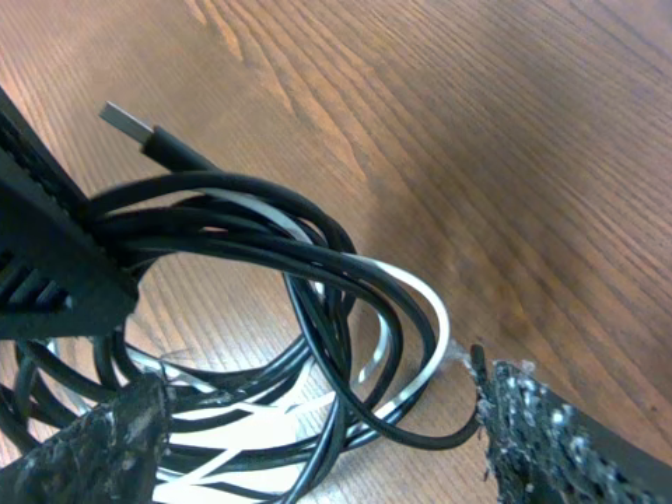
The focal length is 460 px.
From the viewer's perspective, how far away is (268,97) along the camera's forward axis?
0.363m

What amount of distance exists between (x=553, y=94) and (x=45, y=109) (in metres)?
0.431

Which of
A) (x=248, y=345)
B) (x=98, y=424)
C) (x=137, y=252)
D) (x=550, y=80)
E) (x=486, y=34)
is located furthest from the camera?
(x=486, y=34)

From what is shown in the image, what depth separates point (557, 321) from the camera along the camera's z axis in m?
0.271

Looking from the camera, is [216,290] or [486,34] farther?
[486,34]

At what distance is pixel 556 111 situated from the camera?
0.313m

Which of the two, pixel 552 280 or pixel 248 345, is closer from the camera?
pixel 552 280

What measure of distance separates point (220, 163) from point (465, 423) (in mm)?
250

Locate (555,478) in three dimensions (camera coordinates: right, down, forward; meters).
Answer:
(0.032, 0.033, 0.067)

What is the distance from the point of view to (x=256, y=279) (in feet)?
1.033

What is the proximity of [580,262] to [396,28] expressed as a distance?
0.223 metres

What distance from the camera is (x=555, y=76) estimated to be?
0.322 metres

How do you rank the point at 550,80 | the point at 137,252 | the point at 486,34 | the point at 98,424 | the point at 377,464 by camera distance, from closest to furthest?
the point at 98,424, the point at 137,252, the point at 377,464, the point at 550,80, the point at 486,34

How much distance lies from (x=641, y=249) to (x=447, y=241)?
111 millimetres

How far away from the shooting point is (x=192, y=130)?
36.6 cm

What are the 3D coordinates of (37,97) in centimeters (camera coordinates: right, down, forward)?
(-28.5, -14.7, 41.4)

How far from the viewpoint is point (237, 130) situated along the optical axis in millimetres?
358

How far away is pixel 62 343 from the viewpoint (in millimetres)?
328

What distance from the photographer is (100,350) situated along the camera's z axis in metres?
0.141

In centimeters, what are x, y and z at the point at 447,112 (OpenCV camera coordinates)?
(7.9, -10.0, 32.8)

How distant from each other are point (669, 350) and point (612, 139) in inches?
5.29

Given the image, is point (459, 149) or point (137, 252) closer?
point (137, 252)

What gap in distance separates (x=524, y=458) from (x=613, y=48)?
1.116 feet
